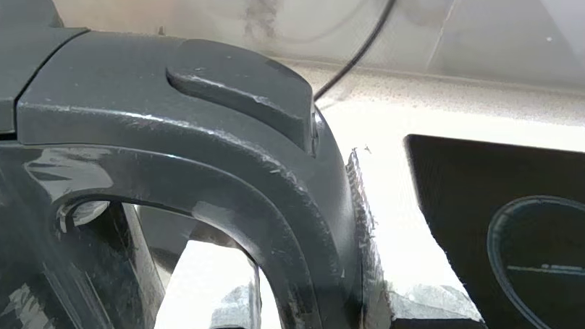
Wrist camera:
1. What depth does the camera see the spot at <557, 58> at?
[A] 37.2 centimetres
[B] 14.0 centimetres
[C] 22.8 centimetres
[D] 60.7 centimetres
D
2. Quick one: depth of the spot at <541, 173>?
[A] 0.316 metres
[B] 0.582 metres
B
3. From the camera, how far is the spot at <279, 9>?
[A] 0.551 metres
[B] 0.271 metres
A
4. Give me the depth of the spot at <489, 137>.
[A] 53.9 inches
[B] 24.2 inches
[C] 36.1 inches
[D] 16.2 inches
B
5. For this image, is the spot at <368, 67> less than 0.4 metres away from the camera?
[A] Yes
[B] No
B
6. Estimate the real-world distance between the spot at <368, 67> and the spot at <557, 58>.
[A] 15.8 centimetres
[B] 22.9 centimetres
B
